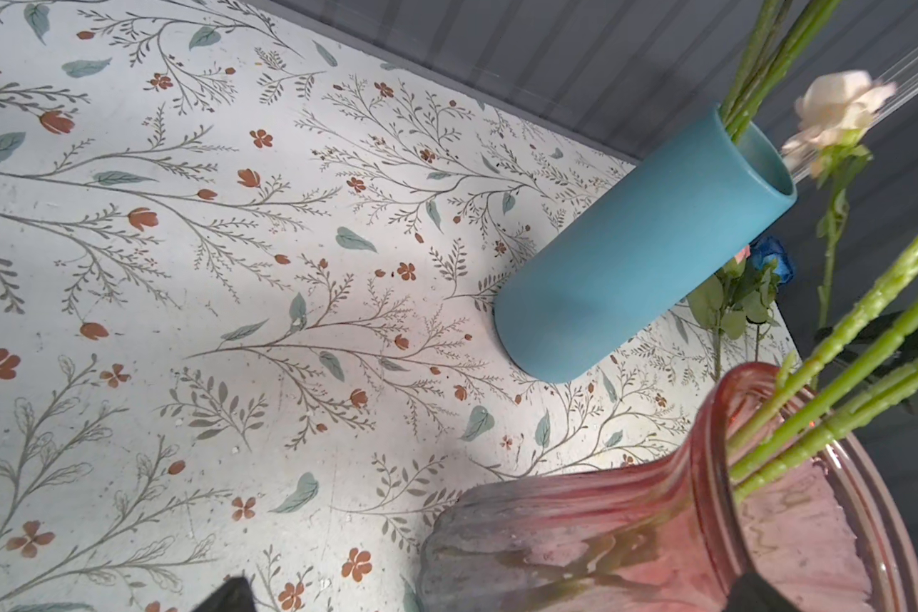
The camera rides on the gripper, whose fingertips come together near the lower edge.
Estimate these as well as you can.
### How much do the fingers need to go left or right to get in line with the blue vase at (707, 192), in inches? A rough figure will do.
5 in to the right

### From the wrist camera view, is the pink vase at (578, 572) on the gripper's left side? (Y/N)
N

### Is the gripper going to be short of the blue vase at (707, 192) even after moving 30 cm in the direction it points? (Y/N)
N

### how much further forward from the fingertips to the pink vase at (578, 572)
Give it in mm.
approximately 71 mm

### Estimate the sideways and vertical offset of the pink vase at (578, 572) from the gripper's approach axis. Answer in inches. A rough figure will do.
1 in to the right / 3 in down

